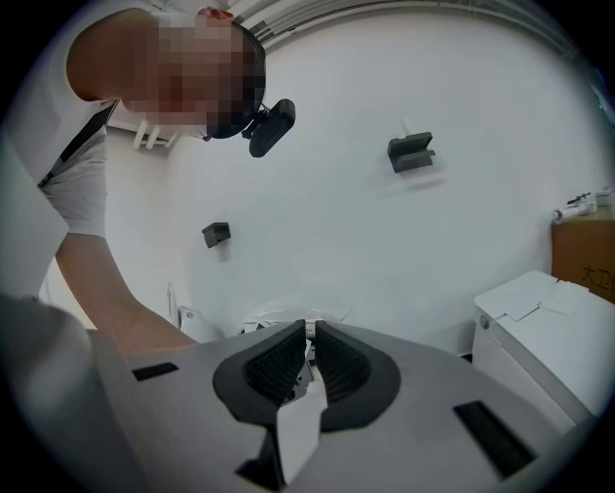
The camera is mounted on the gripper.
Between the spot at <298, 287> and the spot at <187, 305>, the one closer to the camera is the spot at <298, 287>.
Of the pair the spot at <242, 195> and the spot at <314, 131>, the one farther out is the spot at <242, 195>.
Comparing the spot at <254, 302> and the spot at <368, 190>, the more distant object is the spot at <254, 302>.
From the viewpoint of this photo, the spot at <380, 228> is 0.578 meters away.
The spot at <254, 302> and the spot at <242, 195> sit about 0.696 meters from each other.
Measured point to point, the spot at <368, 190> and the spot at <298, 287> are 0.581 meters apart.
